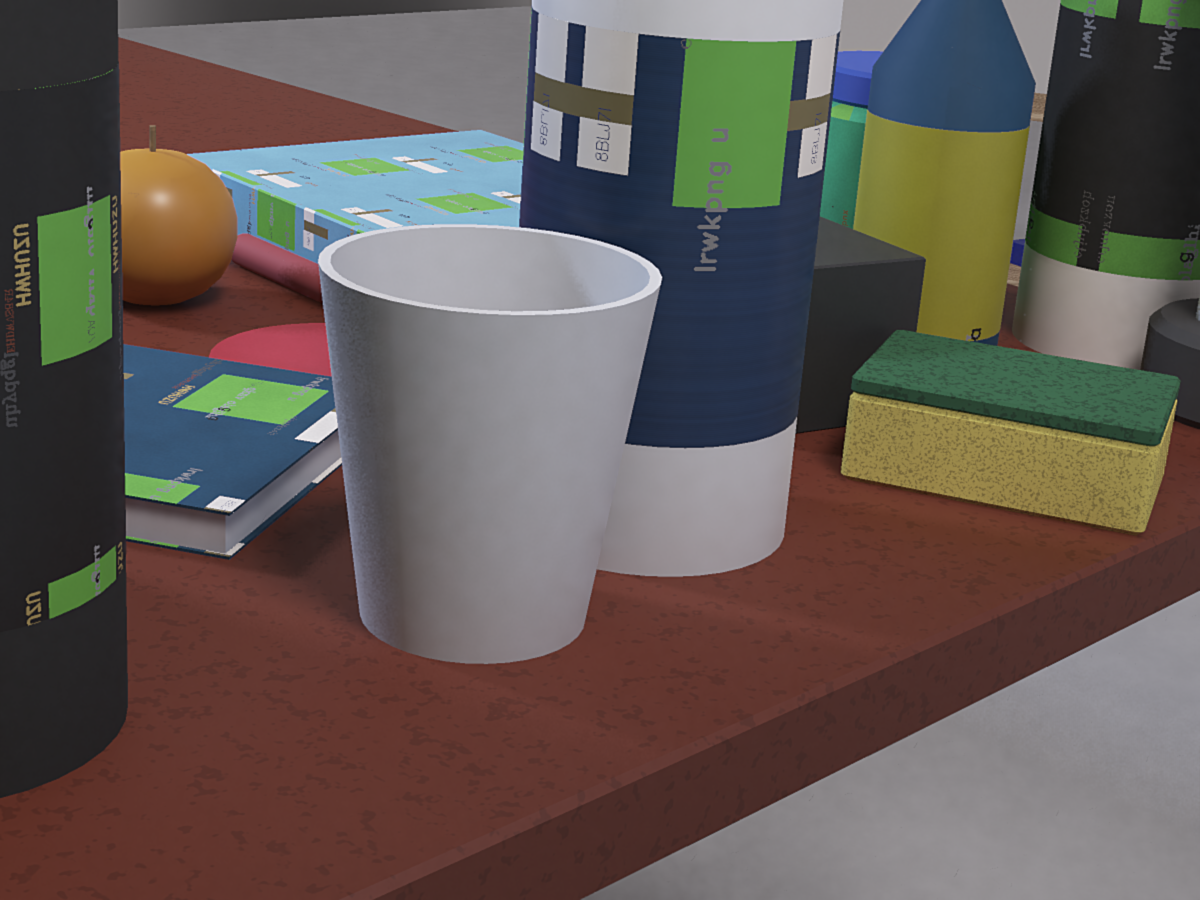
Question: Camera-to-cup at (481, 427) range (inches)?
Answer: 18.6 inches

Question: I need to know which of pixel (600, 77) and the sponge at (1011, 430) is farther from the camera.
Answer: the sponge at (1011, 430)

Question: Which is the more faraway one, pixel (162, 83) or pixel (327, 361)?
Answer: pixel (162, 83)

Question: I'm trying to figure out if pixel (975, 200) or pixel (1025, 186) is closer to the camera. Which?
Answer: pixel (975, 200)

